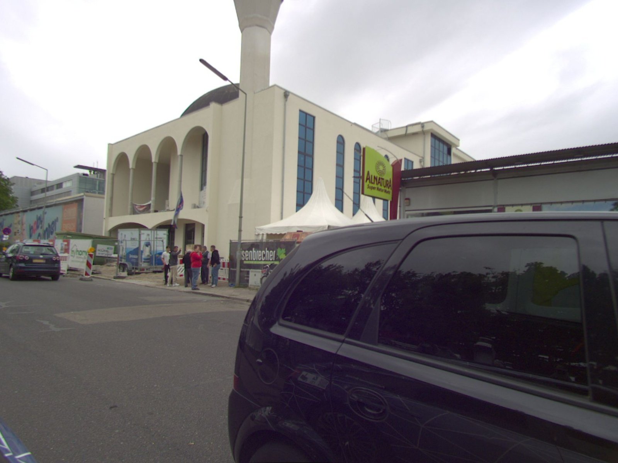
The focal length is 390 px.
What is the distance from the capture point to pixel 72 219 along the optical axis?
44.1 meters

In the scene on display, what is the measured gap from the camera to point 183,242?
32085 millimetres

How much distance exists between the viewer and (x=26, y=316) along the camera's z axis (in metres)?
7.68

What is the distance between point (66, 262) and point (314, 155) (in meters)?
16.5

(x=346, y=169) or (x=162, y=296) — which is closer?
(x=162, y=296)

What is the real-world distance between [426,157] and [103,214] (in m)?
33.6

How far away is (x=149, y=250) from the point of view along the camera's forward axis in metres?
21.3

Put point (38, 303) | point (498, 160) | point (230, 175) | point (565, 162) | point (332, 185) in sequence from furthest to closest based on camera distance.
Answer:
1. point (332, 185)
2. point (230, 175)
3. point (498, 160)
4. point (565, 162)
5. point (38, 303)

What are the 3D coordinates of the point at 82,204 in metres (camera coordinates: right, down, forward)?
(-25.64, -2.99, 42.66)

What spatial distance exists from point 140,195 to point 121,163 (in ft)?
12.3

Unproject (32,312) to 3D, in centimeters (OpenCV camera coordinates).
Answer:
(-595, 169, 810)

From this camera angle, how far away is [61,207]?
47.0 m

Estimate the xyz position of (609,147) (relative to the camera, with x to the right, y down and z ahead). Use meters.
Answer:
(9.08, -2.49, 11.97)

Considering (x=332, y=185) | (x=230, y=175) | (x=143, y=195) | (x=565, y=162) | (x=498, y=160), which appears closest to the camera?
(x=565, y=162)

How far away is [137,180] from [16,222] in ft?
114

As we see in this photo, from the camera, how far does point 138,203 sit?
40463 millimetres

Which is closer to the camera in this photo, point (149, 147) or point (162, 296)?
point (162, 296)

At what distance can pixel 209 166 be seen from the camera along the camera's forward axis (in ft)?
88.3

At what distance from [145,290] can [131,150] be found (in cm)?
2548

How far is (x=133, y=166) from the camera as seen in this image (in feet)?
117

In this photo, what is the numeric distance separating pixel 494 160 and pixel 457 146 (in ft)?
111

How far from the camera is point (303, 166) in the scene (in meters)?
25.9

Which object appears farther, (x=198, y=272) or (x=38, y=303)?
(x=198, y=272)
